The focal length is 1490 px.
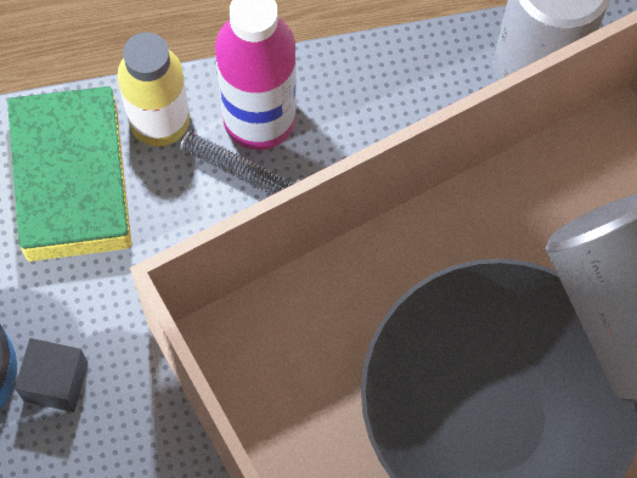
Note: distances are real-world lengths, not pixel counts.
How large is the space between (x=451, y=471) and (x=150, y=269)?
24.4 cm

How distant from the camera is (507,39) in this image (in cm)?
104.0

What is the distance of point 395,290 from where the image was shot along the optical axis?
3.402 feet

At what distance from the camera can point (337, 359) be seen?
3.343 ft

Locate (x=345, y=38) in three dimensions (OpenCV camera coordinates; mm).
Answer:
(20, -149, 1108)

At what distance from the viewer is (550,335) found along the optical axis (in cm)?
100.3

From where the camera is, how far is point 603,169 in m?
1.071

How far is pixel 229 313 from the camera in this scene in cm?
102.9

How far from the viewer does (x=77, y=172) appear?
1.034 m

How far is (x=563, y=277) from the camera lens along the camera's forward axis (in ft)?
2.939

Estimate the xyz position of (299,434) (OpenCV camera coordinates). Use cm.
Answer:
(-1.3, 13.1, 100.0)

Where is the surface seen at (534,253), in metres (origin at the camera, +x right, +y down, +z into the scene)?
(0.152, 0.010, 1.048)

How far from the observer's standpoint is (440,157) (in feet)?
3.328
